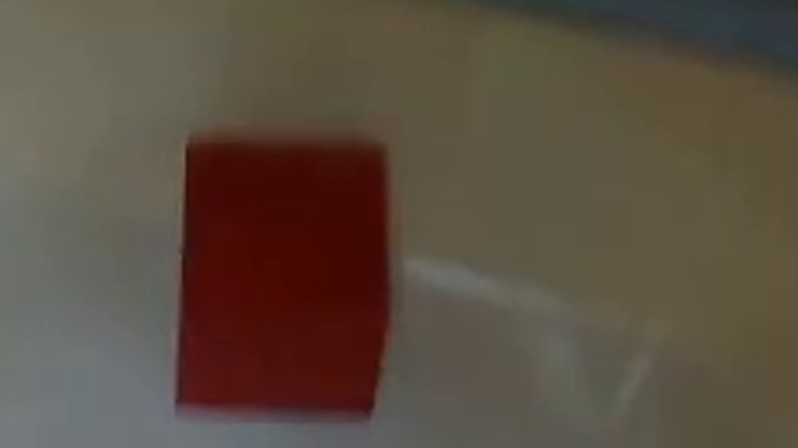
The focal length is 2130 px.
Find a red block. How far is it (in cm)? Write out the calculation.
Pixel: (288, 225)
Edge pixels: (281, 412), (291, 143)
Size in the image = sqrt((291 - 281)^2 + (412 - 143)^2) = 269 px
Actual size: about 6.9 cm
Depth = focal length * actual size / size in the image = 2130 * 6.9 / 269 = 54.6 cm
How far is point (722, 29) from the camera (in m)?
0.29
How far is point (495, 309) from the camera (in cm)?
56.6
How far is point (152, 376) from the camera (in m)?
0.55
